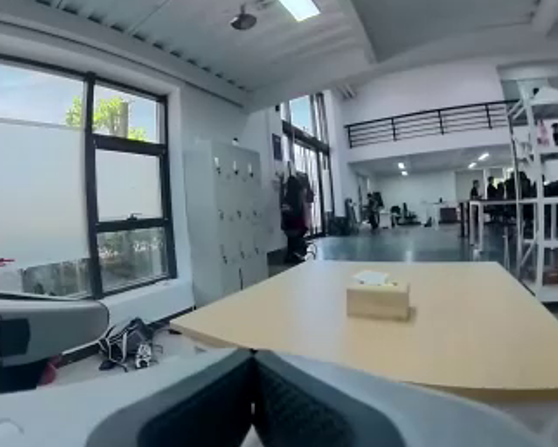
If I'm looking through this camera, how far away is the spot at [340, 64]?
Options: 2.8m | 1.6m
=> 2.8m
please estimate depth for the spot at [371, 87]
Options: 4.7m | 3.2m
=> 4.7m
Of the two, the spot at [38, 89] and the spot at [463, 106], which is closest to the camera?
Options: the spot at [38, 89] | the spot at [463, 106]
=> the spot at [38, 89]
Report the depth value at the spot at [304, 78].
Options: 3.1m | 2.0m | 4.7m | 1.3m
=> 3.1m
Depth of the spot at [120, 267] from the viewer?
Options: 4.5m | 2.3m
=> 2.3m
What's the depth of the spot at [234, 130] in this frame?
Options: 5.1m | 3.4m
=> 3.4m
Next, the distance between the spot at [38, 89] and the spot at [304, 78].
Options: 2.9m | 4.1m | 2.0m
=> 2.9m
